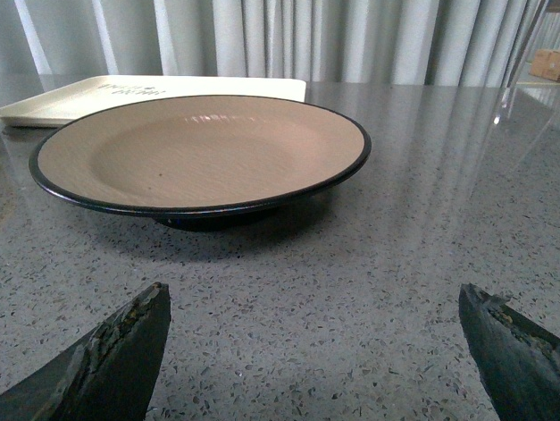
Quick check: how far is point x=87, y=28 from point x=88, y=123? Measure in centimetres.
58
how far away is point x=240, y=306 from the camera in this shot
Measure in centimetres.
18
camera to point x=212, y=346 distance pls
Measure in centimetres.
15
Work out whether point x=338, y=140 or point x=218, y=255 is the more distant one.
point x=338, y=140
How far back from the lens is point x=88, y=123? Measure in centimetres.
28
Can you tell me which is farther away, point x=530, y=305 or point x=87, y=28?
point x=87, y=28
